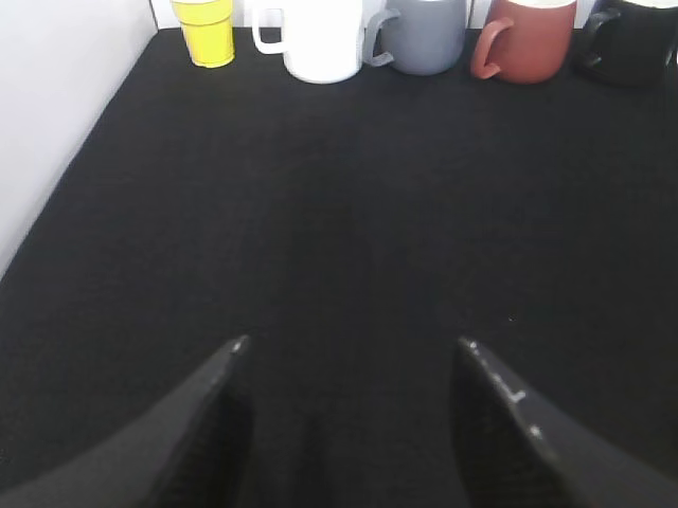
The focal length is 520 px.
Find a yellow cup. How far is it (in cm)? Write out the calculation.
Position in the image: (206, 20)
Endpoints: (183, 34), (232, 32)
Span in pixels = sqrt((232 - 183)^2 + (34 - 32)^2) = 49 px
Actual span: about 5.0 cm
Distance = focal length * actual span / span in pixels = 520 * 5.0 / 49 = 53.1 cm
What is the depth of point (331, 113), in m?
0.504
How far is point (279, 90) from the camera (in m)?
0.535
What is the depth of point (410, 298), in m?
0.354
